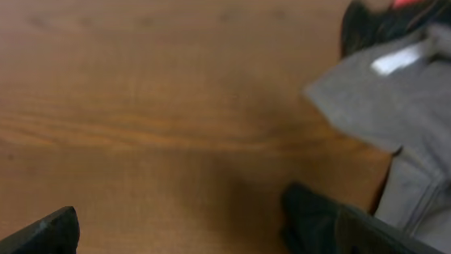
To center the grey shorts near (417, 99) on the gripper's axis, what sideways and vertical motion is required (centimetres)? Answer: right 25.3 cm; down 2.3 cm
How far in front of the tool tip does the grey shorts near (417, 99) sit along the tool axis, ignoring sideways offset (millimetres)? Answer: 228 mm
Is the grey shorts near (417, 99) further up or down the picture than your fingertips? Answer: up
